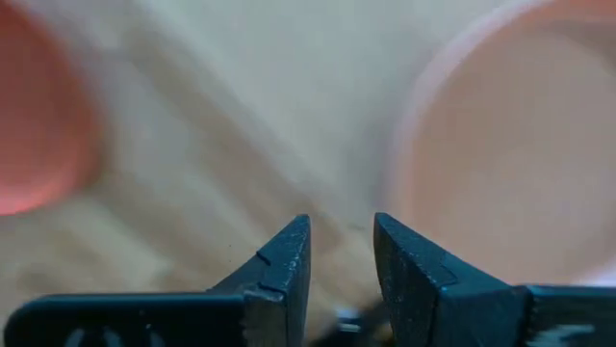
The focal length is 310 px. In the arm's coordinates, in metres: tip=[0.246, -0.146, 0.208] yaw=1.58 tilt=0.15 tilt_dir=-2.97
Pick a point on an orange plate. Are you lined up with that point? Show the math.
Orange plate: at (48, 119)
Spot straight below the gripper: (330, 146)
Error right in the picture ~ -0.277 m
Error up in the picture ~ 0.029 m
Picture right, in the arm's axes = (cos(yaw), sin(yaw)) = (cos(1.58), sin(1.58)) = (-0.009, 1.000)
Picture up, in the arm's axes = (-sin(yaw), cos(yaw)) = (-1.000, -0.009)
Move = error right * picture right + error up * picture up = -0.277 * (-0.009, 1.000) + 0.029 * (-1.000, -0.009) = (-0.027, -0.277) m
New position = tip + move = (0.246, -0.146) + (-0.027, -0.277) = (0.219, -0.423) m
Distance to move = sqrt((-0.027)**2 + (-0.277)**2) = 0.278 m
Lined up (within 0.02 m)? 0.278 >= 0.02, so no
